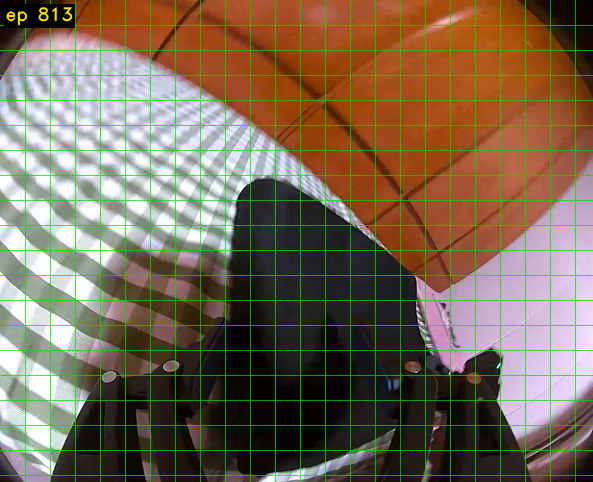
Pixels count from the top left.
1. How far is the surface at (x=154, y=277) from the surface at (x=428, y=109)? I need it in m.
0.660 m
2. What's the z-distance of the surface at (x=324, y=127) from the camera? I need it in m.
0.490 m
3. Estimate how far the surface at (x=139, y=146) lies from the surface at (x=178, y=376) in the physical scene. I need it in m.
0.199 m
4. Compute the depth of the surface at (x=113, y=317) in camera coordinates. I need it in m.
0.092 m
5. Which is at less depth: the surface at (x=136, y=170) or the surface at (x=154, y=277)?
the surface at (x=154, y=277)
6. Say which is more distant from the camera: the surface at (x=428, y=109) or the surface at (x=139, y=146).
the surface at (x=428, y=109)
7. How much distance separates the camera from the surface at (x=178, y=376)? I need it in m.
0.066 m
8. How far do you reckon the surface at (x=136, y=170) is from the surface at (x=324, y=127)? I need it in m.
0.466 m
